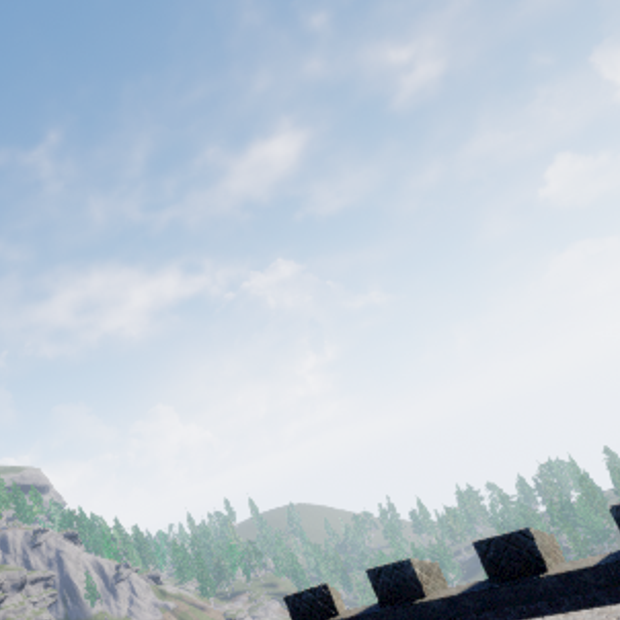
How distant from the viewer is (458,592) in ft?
53.0

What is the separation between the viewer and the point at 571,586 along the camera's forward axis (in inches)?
585

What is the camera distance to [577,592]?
14805mm

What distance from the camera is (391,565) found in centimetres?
1712

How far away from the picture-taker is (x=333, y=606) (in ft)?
58.6

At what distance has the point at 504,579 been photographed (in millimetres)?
15814

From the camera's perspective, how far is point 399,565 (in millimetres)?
17012

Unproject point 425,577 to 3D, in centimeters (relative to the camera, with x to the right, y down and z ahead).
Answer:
(289, 712, 1707)

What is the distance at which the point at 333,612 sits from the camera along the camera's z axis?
1783 cm

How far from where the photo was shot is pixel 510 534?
15825 millimetres
